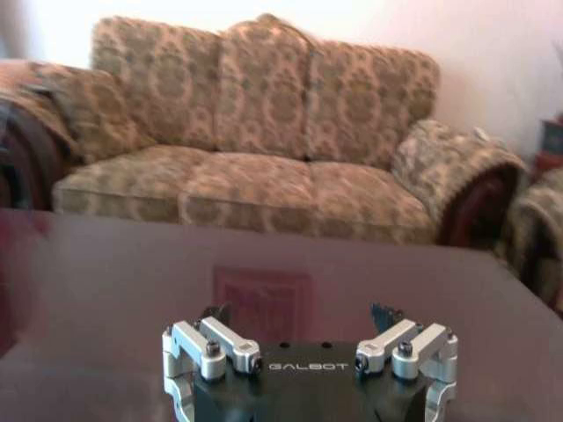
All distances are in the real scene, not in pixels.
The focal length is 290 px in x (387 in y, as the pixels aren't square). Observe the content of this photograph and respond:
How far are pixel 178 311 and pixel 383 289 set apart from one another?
0.454m

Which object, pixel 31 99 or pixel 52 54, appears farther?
pixel 52 54

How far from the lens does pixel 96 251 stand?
2.256 feet

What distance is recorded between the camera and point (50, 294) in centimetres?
55.8

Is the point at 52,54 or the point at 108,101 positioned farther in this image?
the point at 52,54

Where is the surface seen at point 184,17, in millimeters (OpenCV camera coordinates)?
(-658, -978, 1872)

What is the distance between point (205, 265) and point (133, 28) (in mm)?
1474

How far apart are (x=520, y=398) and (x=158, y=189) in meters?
1.221

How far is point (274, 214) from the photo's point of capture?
1174 millimetres

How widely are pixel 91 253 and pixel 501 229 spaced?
4.988 feet

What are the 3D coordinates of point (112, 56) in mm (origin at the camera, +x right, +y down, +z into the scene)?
(-994, -687, 1640)

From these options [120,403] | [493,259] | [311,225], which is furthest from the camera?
[311,225]

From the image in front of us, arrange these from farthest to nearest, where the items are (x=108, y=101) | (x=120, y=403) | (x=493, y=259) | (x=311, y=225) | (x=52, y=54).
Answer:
(x=52, y=54) → (x=108, y=101) → (x=311, y=225) → (x=493, y=259) → (x=120, y=403)

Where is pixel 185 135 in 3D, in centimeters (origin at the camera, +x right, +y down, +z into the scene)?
(-59.4, -35.8, 171.0)

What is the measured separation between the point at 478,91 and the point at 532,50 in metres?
0.368

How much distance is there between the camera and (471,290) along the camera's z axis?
0.699m

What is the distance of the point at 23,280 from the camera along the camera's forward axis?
585mm

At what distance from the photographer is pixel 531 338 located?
1.920 ft

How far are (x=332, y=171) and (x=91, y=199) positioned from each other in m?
1.142

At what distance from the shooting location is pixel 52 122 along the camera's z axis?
122.0 cm

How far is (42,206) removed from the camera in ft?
4.127

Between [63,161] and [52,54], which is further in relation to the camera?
[52,54]

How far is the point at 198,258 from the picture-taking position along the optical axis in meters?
0.706
